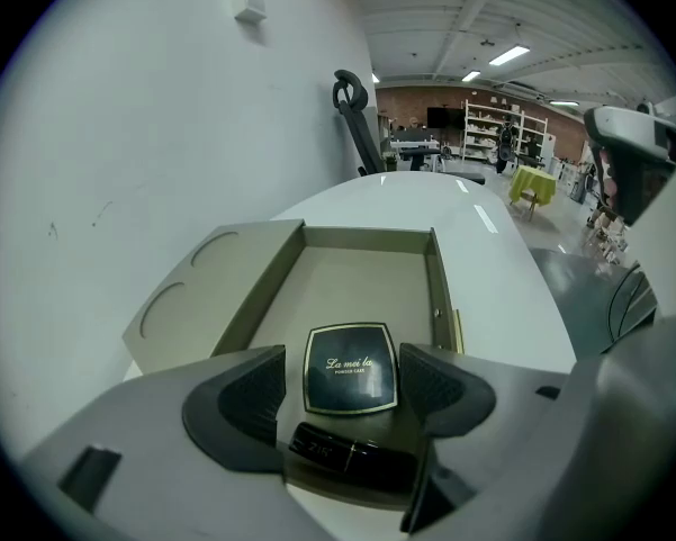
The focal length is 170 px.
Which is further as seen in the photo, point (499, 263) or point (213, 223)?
point (213, 223)

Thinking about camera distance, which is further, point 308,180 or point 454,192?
point 308,180

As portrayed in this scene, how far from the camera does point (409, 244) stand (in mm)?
207

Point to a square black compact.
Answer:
(349, 367)

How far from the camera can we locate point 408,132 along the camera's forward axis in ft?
9.95

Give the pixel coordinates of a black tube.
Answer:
[346, 452]

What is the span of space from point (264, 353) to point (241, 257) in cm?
16.1

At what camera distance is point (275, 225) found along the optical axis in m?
0.24

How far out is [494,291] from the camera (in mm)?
152

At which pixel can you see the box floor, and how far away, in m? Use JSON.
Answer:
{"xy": [363, 289], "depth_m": 0.190}

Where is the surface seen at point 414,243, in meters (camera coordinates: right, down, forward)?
(0.098, -0.034, 0.204)

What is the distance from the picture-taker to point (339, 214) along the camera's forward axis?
13.35 inches

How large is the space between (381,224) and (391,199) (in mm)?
113

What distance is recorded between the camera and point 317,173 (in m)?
0.64

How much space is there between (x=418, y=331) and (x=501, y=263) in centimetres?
16.1

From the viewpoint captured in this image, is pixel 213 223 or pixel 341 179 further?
pixel 341 179

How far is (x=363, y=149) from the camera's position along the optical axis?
0.57 m

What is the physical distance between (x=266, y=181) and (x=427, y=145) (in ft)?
13.96

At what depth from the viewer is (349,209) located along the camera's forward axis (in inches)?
13.60

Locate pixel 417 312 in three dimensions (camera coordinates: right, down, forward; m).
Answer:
(0.080, 0.042, 0.158)
